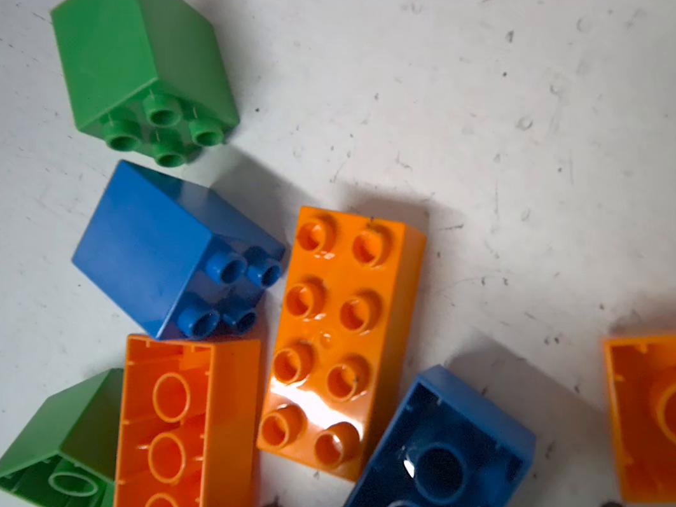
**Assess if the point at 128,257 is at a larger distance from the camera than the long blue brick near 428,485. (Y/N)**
Y

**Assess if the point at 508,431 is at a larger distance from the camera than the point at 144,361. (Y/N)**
N

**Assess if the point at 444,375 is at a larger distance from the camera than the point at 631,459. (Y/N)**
Y

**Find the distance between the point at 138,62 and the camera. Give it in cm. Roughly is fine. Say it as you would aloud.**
fourteen centimetres

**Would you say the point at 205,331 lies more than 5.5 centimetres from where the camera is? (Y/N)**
Y

